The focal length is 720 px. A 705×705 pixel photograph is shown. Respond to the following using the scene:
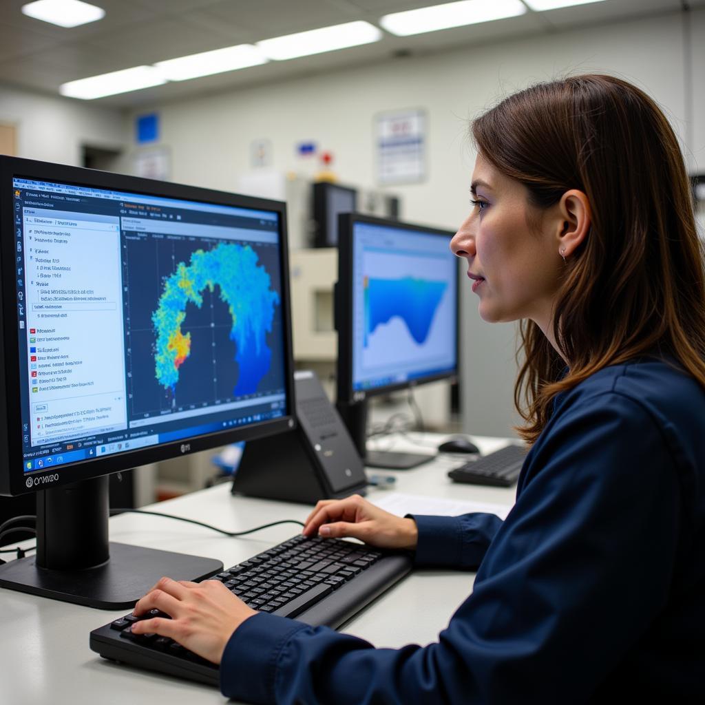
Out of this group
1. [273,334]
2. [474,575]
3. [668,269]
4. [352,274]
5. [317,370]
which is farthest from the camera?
[317,370]

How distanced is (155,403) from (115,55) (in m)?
4.49

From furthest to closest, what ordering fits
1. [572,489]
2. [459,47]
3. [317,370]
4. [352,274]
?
[459,47] → [317,370] → [352,274] → [572,489]

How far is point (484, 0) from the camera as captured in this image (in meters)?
3.77

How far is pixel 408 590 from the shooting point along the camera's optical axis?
851 millimetres

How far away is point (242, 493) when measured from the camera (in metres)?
1.28

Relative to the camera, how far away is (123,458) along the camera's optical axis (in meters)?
0.82

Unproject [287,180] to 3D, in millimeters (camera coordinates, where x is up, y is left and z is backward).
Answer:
(837, 316, -3498)

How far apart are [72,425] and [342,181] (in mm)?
4441

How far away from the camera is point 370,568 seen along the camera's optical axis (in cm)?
86

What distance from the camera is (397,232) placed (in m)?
1.52

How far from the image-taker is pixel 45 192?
74 cm

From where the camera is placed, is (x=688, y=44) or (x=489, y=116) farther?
(x=688, y=44)

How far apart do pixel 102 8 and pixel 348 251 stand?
3333mm

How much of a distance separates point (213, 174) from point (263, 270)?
15.9 ft

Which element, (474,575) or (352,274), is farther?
(352,274)

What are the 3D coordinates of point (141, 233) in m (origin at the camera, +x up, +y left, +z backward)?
(0.14, 0.25, -0.85)

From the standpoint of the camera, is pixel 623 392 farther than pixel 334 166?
No

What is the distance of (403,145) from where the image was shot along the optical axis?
4.75 meters

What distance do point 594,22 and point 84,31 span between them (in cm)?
295

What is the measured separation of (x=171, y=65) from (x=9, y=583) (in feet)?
15.6

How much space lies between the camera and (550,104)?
68cm

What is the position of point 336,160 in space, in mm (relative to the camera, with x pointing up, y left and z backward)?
(1341, 113, -5023)
